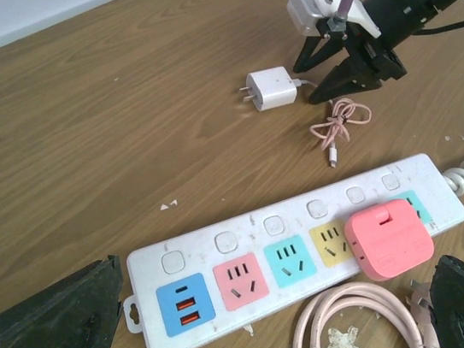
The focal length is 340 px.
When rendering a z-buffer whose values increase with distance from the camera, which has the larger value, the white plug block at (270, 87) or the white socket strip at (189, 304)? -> The white plug block
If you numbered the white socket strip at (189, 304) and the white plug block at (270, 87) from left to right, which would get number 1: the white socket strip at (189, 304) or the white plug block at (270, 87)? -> The white socket strip
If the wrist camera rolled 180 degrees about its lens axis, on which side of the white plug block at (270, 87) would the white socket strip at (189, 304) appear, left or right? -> Right
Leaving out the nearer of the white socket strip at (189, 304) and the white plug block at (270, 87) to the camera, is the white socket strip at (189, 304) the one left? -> No
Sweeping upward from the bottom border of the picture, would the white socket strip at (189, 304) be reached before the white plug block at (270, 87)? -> Yes
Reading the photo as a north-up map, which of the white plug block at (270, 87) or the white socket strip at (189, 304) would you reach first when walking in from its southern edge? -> The white socket strip
